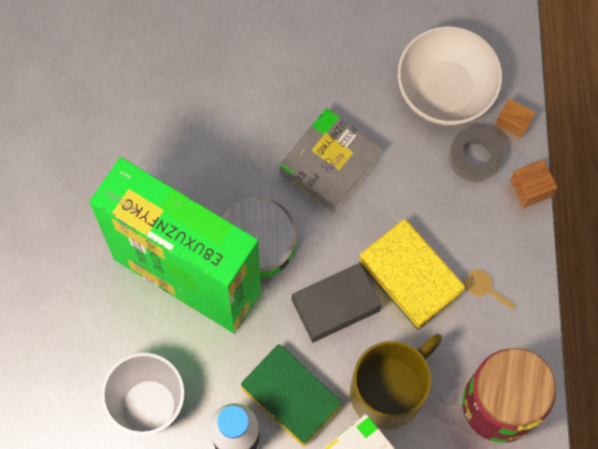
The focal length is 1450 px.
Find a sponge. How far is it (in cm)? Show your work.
Position in the image: (411, 273)
Opposite edges: (380, 237), (442, 309)
Span in pixels = √((442 - 380)² + (309 - 237)²) = 95 px
Physical span ≈ 10.2 cm
Depth = focal length × physical span / span in pixels = 1450 × 10.2 / 95 = 155.7 cm
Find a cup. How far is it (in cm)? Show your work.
Position in the image: (142, 394)
Opposite edges: (113, 423), (171, 365)
Span in pixels = √((171 - 113)² + (423 - 365)²) = 82 px
Physical span ≈ 8.3 cm
Depth = focal length × physical span / span in pixels = 1450 × 8.3 / 82 = 146.8 cm
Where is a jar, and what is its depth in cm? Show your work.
Position in the image: (509, 395)
Opposite edges: (480, 366), (538, 424)
Span in pixels = √((538 - 480)² + (424 - 366)²) = 82 px
Physical span ≈ 8.1 cm
Depth = focal length × physical span / span in pixels = 1450 × 8.1 / 82 = 143.2 cm
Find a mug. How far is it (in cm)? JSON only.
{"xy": [392, 382], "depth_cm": 154.6}
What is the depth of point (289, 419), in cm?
150.9
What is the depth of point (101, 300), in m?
1.571
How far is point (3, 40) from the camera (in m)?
1.655
